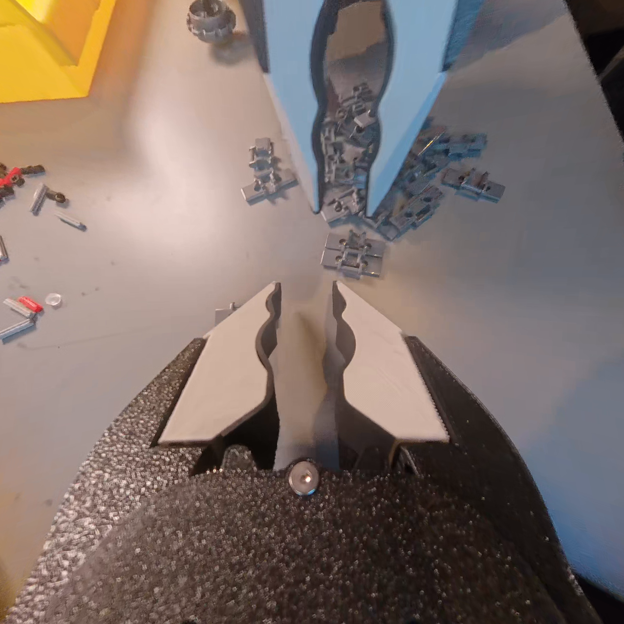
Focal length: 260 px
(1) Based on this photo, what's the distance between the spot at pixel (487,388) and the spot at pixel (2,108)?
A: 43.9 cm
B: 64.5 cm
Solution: A
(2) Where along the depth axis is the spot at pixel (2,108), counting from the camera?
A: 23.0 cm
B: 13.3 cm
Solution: A
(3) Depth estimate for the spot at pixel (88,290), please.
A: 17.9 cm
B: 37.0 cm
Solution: A
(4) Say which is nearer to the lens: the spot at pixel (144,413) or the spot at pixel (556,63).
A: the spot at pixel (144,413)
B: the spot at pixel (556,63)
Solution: A
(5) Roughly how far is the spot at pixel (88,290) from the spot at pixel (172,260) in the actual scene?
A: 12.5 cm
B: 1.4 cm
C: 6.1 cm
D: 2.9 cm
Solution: C
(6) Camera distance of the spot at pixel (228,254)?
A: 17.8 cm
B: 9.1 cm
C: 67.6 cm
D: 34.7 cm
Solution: A
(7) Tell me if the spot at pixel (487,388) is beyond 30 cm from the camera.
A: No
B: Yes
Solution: A
